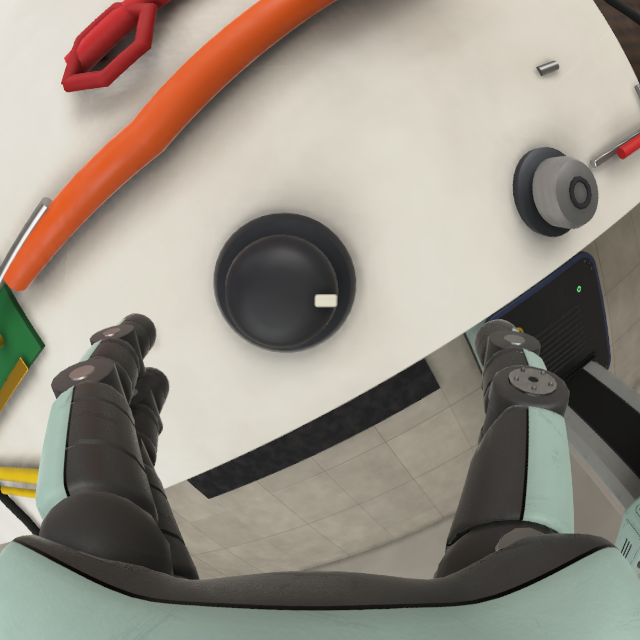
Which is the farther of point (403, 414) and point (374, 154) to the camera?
point (403, 414)

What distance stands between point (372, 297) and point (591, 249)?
1333mm

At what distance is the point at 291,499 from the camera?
1.38 m

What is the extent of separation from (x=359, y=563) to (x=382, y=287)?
1905 mm

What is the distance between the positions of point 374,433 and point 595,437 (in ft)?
2.72

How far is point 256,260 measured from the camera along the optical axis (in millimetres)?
200

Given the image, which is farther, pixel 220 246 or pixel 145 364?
pixel 145 364

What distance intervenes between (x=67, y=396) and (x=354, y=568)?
2.02 metres

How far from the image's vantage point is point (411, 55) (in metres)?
0.19

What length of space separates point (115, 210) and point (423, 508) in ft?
5.77

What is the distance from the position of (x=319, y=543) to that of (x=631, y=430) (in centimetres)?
159.4

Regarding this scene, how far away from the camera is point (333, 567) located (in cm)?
156.0

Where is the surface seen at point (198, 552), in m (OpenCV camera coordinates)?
(-0.767, 1.467, 1.592)

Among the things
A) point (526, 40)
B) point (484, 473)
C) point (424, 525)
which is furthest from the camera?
point (424, 525)

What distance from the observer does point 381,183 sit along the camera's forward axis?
0.23m

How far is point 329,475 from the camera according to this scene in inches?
52.17

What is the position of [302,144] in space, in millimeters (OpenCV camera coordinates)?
(-13, -129, 215)

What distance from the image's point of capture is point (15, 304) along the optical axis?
24.5 centimetres

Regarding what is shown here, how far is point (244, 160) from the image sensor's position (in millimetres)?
218

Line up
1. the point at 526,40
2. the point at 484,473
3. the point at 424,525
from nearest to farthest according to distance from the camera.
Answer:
the point at 484,473 → the point at 526,40 → the point at 424,525

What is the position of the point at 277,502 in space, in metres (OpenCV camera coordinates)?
(-0.204, 0.877, 1.390)

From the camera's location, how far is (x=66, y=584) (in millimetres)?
20

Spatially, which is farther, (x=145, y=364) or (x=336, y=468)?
(x=336, y=468)
